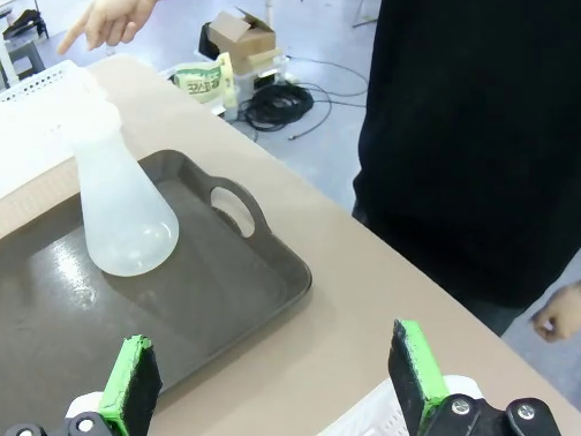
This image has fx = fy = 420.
camera-to-point (315, 95) distance - 2.3 m
point (576, 353) depth value - 1.2 m
sensor-to-point (480, 197) distance - 0.4 m
point (278, 43) rearward offset from point (35, 405) - 2.5 m
est. distance point (59, 32) to point (315, 95) - 2.8 m
